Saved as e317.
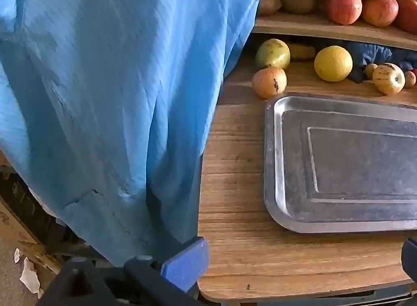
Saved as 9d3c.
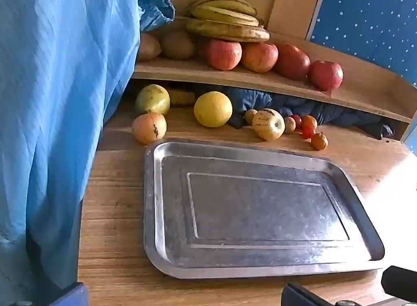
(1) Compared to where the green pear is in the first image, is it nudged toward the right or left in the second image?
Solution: left
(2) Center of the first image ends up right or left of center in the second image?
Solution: left
